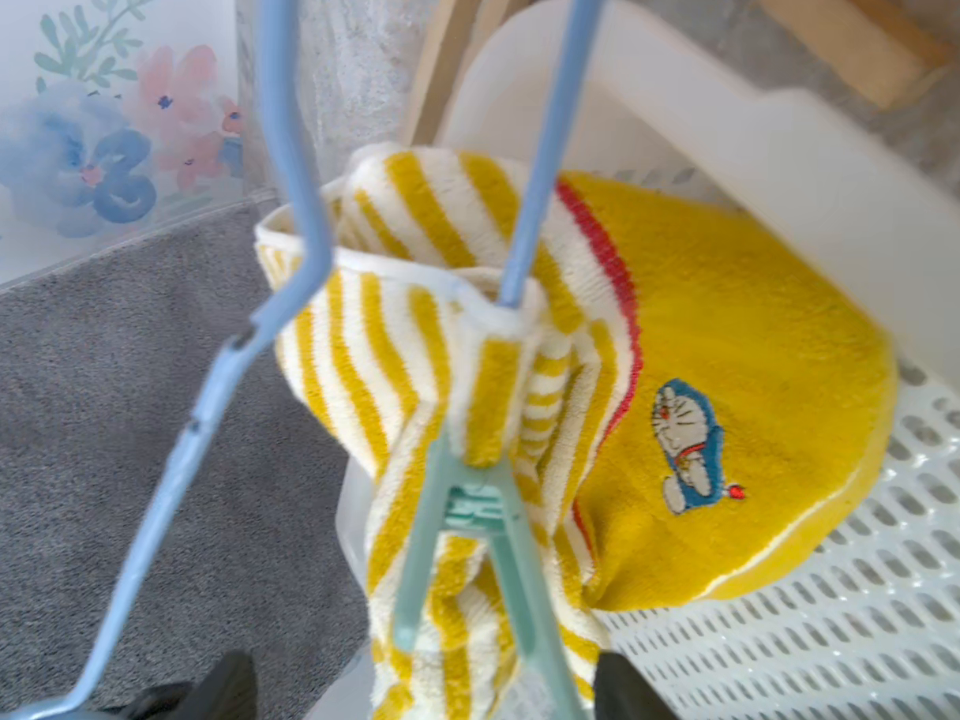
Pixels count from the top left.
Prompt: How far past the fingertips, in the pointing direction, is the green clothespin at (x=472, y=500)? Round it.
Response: Approximately 3 cm.

